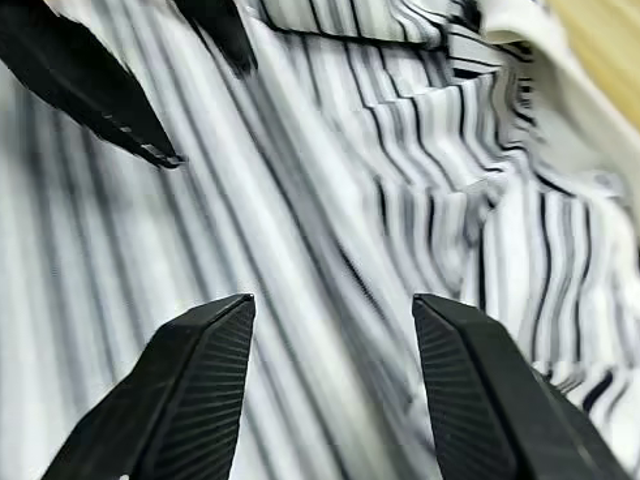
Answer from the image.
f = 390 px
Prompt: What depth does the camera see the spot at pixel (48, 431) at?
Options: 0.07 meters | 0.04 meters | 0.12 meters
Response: 0.12 meters

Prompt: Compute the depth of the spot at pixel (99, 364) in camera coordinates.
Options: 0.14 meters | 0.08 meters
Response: 0.14 meters

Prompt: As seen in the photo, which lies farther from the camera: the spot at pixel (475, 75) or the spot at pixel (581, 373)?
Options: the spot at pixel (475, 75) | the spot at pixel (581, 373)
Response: the spot at pixel (475, 75)

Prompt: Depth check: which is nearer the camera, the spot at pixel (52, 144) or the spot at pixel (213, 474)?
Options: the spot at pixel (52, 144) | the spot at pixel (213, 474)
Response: the spot at pixel (213, 474)

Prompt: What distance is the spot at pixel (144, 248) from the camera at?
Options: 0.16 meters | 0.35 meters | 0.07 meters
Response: 0.16 meters

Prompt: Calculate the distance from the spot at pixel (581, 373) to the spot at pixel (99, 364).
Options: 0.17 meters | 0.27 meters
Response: 0.17 meters

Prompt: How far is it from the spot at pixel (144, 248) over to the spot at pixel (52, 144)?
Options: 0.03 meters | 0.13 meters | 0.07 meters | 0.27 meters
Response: 0.07 meters

